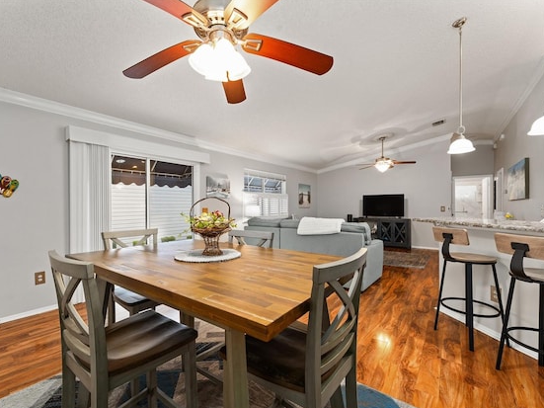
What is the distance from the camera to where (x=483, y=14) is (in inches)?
84.3

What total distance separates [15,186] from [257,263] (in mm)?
2702

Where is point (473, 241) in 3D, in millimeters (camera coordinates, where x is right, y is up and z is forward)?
(1889, -356, 2552)

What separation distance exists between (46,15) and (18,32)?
0.32 metres

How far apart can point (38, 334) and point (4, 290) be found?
65 centimetres

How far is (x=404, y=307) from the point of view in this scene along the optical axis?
2.96m

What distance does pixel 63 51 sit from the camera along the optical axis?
1.97 m

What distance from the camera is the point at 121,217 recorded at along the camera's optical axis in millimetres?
3391

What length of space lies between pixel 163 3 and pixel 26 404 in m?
2.28

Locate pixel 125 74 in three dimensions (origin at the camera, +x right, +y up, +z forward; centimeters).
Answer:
(-87, 77, 149)

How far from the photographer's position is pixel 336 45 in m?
2.33

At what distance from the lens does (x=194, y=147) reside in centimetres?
435

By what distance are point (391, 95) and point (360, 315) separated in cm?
281

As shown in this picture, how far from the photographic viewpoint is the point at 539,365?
6.29 ft

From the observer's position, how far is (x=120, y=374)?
97cm

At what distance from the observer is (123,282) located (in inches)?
47.3

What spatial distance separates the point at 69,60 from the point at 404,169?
7.34 metres

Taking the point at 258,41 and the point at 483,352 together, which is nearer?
the point at 258,41

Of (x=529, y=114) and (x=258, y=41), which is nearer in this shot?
(x=258, y=41)

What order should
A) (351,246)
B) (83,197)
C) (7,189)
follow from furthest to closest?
1. (351,246)
2. (83,197)
3. (7,189)

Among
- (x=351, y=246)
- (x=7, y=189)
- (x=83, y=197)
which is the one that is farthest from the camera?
(x=351, y=246)

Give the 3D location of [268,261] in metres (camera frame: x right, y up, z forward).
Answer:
(-0.03, -0.34, 1.53)

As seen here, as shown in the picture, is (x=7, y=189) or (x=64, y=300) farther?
(x=7, y=189)
